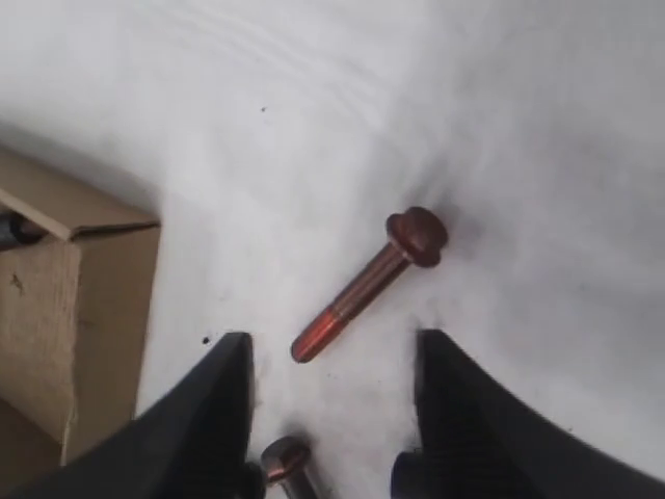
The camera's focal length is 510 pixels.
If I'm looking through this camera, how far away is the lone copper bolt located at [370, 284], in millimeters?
173mm

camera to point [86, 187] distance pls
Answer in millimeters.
243mm

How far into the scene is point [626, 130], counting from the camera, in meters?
0.148m

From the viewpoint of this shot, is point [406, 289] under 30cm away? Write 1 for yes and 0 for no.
1

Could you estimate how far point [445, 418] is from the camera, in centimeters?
9.5cm

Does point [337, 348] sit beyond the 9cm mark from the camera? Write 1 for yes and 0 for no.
1

